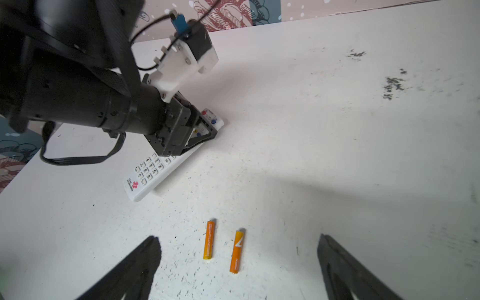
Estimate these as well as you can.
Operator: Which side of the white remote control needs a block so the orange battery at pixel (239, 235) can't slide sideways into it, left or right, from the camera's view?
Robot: Right
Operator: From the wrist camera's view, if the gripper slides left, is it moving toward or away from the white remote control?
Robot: Toward
